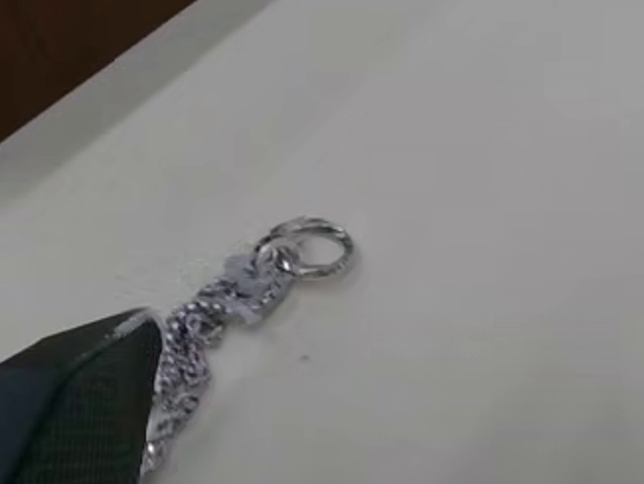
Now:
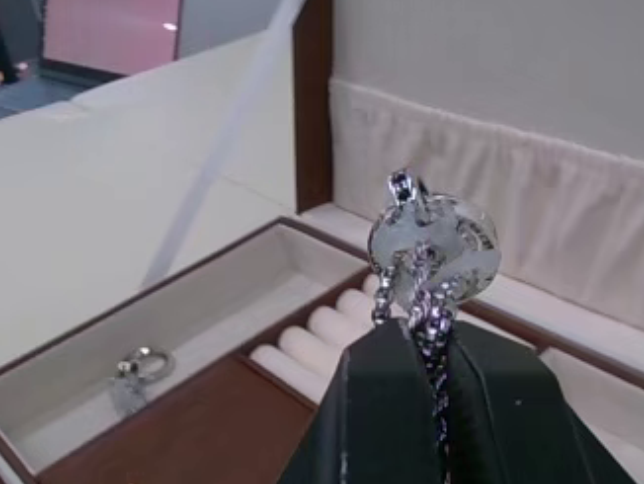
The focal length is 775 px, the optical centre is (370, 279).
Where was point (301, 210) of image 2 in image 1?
out of view
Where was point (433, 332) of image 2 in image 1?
on the gripper
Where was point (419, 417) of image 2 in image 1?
on the gripper
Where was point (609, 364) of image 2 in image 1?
out of view
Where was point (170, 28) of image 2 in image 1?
out of view
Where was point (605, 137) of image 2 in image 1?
out of view
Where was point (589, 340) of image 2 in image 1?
out of view
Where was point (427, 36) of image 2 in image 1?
out of view
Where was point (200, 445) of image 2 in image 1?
out of view
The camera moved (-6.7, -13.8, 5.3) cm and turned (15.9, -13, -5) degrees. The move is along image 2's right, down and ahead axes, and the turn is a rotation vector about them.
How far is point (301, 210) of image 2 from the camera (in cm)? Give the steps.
In image 1: out of view, so can't triangulate
Depth ≈ 36.4 cm
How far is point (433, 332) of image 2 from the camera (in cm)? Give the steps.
In image 1: it moves with the camera, so can't triangulate
Depth ≈ 9.3 cm
